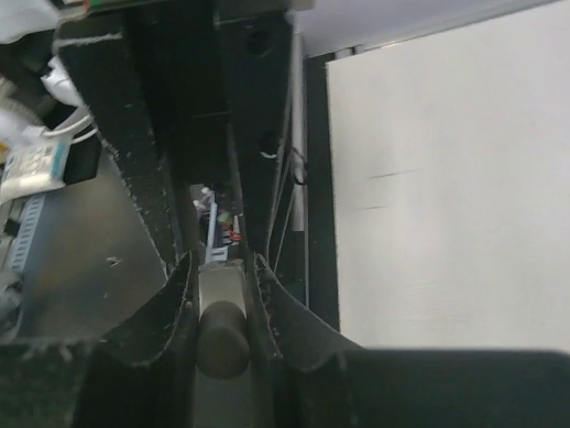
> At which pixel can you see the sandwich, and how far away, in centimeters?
not in view
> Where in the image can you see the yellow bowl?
not in the image
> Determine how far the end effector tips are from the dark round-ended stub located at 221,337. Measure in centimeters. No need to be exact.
approx. 4 cm
